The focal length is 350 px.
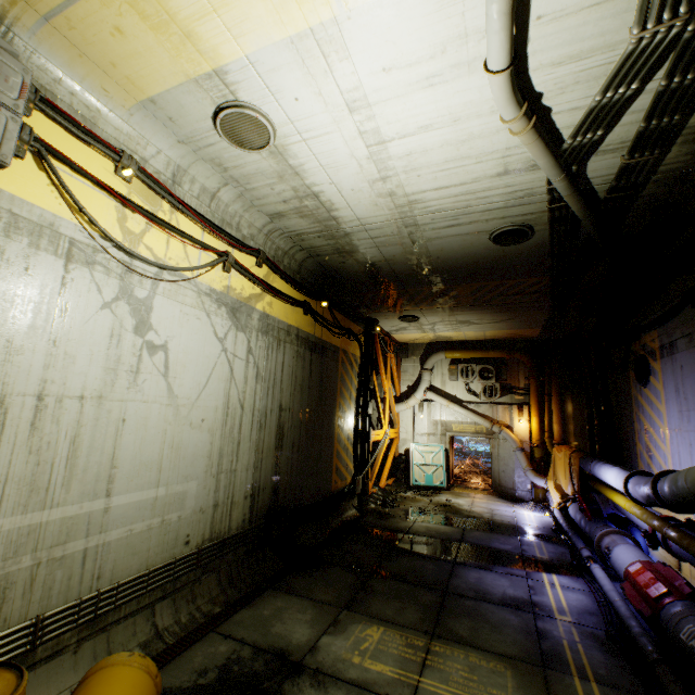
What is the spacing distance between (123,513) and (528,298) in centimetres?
1142

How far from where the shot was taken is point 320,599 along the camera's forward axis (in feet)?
20.3

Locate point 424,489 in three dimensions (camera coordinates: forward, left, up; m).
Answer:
(15.94, -3.51, -6.50)

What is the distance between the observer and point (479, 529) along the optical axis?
1066cm

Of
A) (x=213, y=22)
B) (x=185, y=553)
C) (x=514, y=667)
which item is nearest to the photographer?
(x=213, y=22)

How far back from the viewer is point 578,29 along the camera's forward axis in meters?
3.46

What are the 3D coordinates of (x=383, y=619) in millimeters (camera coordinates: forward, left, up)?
(5703, -597, -4464)

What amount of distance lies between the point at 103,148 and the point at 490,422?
52.9 feet

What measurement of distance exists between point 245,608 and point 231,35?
7.97 metres

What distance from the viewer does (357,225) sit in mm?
7273

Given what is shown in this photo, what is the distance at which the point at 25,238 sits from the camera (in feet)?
12.3

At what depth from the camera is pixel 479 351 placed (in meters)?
16.7

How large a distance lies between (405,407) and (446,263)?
396 inches

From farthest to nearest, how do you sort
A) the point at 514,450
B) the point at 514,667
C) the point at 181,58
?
the point at 514,450 > the point at 514,667 > the point at 181,58

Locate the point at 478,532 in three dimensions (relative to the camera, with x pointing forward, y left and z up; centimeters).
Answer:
(1035, -390, -552)

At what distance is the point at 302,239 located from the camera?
8.00m

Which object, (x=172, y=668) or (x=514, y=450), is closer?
(x=172, y=668)

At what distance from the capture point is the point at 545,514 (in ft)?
41.7

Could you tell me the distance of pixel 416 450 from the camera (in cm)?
1670

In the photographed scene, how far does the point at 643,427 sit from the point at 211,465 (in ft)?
34.5

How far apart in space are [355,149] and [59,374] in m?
4.89

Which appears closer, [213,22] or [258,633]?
[213,22]

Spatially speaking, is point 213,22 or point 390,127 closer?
point 213,22
